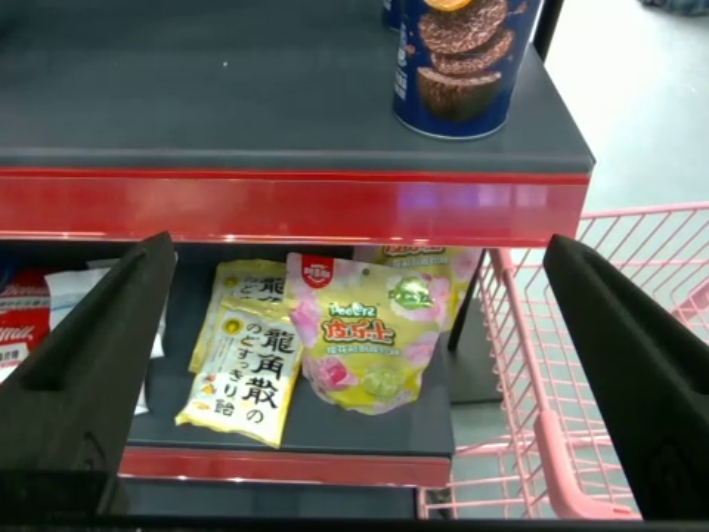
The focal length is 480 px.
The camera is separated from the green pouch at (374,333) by fifty-one centimetres.
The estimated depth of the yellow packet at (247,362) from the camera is sixty centimetres.
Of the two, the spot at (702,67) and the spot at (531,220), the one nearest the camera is the spot at (531,220).
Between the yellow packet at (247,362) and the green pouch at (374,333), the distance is nineteen centimetres.
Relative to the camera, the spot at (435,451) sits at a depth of fifty-seven centimetres.
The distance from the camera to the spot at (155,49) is thirty-four centimetres.
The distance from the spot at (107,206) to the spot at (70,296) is forty-six centimetres.
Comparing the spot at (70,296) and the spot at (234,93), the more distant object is the spot at (70,296).
